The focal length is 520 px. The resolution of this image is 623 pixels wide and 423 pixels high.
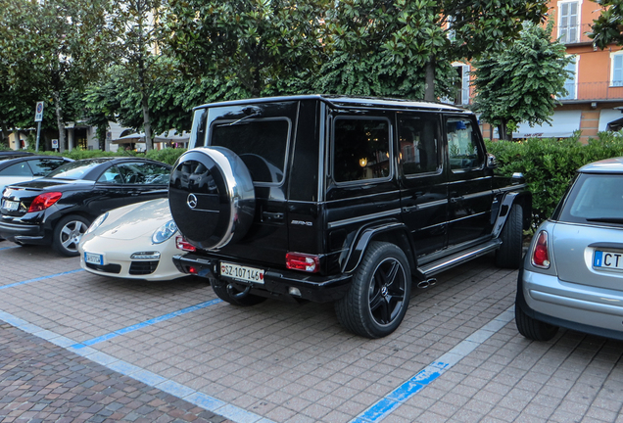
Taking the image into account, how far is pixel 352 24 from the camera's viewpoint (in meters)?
9.65

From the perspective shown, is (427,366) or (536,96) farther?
(536,96)

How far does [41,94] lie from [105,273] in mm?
18011

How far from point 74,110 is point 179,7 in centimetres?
2612

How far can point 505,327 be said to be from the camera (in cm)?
475

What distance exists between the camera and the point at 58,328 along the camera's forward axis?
16.4 feet

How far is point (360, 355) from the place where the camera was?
4.22 meters

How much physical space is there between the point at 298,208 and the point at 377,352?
1.37 metres

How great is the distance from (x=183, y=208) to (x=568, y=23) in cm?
3154

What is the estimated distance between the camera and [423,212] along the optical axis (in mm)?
5023

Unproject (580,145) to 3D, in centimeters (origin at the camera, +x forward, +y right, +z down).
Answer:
(768, 399, -98)

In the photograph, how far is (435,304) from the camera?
215 inches

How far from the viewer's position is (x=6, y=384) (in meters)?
3.83

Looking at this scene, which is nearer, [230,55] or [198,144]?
[198,144]

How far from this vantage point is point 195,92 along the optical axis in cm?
2298

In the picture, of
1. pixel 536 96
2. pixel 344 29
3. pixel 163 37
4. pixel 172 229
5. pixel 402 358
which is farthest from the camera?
pixel 536 96

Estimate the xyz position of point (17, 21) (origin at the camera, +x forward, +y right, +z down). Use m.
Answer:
(17.89, -10.16, -6.58)

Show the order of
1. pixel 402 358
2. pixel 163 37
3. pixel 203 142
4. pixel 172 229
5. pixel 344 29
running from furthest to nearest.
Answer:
pixel 163 37
pixel 344 29
pixel 172 229
pixel 203 142
pixel 402 358

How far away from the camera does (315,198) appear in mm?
3977

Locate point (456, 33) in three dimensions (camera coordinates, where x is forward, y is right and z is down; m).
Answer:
(9.52, 2.67, -3.26)

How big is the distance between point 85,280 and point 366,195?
14.1ft

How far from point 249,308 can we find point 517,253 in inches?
137

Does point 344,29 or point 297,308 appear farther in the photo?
point 344,29
